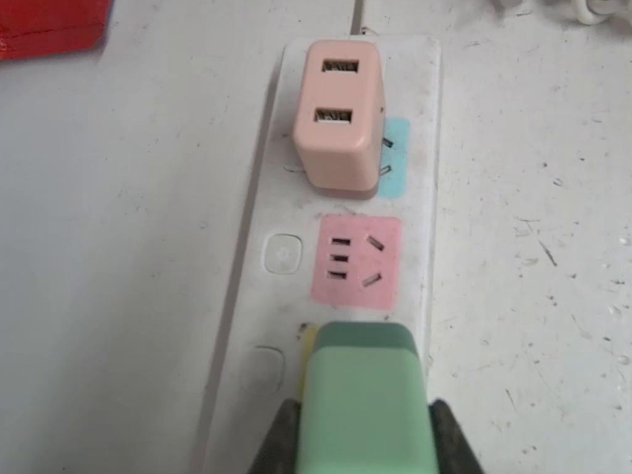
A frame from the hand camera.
Q: Pixel (352, 178): how much farther than pixel (330, 376) (cm)?
A: Approx. 5.7 centimetres
Q: In this picture, how far from the camera is the white power strip at (423, 203) (cm)?
A: Approx. 16.6 centimetres
Q: the depth at pixel (352, 265) (cm)?
A: Approx. 16.9 centimetres
Q: Can you tell how much farther the camera is from pixel (226, 44) than from pixel (556, 429) (cm)?
A: Approx. 8.9 centimetres
Q: Taking depth into account, what's the distance between the green plug at (360, 397) and the white power strip at (423, 203) (cm)?
A: Approx. 9.7 centimetres
